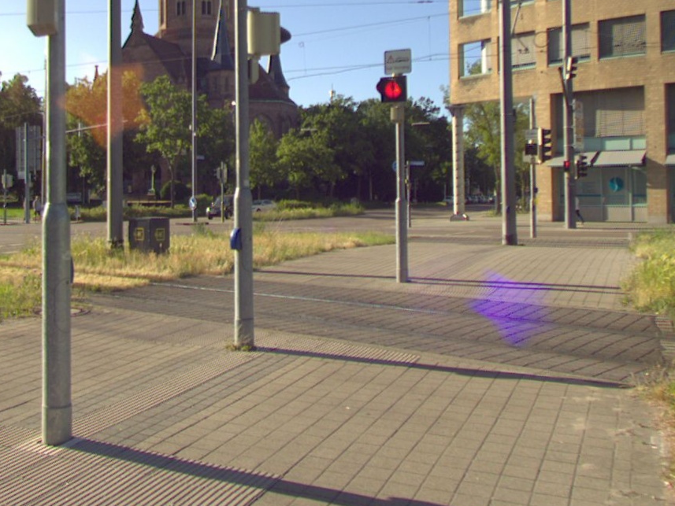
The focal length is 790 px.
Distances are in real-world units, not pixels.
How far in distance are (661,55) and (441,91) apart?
790 inches

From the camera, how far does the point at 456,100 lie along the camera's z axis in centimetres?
4811

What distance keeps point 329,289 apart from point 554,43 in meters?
36.9

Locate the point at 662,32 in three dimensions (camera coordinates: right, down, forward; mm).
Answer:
(15863, -10733, 41303)

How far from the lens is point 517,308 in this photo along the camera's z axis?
9517 millimetres

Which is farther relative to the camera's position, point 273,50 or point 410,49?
point 410,49

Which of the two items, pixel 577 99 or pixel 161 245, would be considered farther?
pixel 577 99

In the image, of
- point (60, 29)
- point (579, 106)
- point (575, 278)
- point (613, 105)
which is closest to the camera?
point (60, 29)

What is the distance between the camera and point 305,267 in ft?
45.8

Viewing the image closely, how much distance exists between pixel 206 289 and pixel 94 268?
3079 millimetres

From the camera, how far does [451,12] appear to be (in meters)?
47.9

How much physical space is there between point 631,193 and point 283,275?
112 ft

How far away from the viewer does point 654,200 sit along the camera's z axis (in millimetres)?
41864

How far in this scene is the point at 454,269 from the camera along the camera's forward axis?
13.7 meters

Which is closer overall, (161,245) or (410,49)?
(410,49)

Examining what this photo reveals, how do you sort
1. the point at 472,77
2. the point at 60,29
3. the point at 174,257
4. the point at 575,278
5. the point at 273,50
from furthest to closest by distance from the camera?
the point at 472,77 → the point at 174,257 → the point at 575,278 → the point at 273,50 → the point at 60,29

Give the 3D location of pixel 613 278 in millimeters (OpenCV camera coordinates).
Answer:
(4011, 329, 12585)

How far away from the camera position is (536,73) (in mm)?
44788

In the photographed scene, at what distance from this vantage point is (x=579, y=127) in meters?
39.5

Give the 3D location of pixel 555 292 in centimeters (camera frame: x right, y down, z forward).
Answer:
(276, 46, 1088)

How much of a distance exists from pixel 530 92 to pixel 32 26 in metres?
43.4

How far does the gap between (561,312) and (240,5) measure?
16.5ft

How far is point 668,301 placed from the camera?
967 cm
